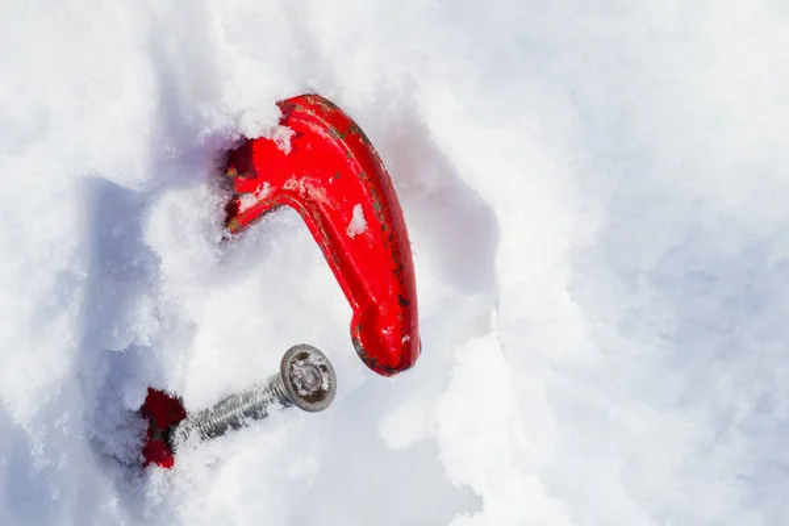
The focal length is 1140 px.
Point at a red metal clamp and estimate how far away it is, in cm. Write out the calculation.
Location: (346, 245)
Edge pixels: (170, 466), (359, 129)
Apparent size = sqrt((359 - 170)**2 + (466 - 129)**2) = 386 px
Real size ~ 12.5 cm
Distance from the camera = focal length * real size / apparent size = 1140 * 12.5 / 386 = 36.9 cm
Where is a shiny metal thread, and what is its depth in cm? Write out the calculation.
Location: (258, 400)
Edge pixels: (167, 442), (333, 367)
Apparent size = sqrt((333 - 167)**2 + (442 - 367)**2) = 182 px
Real size ~ 5.8 cm
Distance from the camera = focal length * real size / apparent size = 1140 * 5.8 / 182 = 36.3 cm
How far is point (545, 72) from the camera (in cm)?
37.4
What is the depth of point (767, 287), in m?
0.359
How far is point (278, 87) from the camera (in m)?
0.380
